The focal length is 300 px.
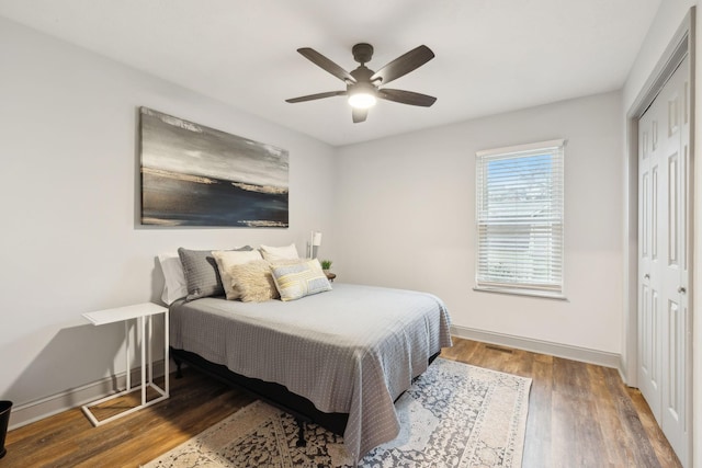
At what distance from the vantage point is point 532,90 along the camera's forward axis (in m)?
2.83

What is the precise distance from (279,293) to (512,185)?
2685 millimetres

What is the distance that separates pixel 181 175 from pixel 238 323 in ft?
5.08

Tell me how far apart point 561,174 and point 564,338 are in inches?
64.5

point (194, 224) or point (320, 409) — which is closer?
point (320, 409)

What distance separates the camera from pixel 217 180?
3070mm

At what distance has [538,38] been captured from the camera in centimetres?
207

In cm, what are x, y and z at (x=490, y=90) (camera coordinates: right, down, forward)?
(130, -133, 282)

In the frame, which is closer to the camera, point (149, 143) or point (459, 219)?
point (149, 143)

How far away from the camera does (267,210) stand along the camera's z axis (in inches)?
141

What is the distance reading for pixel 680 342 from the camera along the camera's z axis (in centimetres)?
164

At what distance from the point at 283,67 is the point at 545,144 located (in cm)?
264

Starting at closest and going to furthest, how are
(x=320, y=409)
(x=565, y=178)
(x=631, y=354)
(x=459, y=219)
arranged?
(x=320, y=409) < (x=631, y=354) < (x=565, y=178) < (x=459, y=219)

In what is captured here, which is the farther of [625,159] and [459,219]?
[459,219]

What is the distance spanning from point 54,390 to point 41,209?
1.25 metres

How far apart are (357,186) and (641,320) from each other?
3.32 meters

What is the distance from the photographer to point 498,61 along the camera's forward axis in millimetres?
2357

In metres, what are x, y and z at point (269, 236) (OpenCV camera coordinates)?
(-0.98, 0.03, 3.67)

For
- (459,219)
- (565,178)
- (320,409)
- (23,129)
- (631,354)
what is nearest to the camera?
(320,409)

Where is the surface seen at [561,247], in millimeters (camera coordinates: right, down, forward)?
(2117, 133, 3070)

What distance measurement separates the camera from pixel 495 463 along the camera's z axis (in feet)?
5.41

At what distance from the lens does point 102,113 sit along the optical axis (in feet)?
7.65

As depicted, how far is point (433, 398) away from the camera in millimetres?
2295
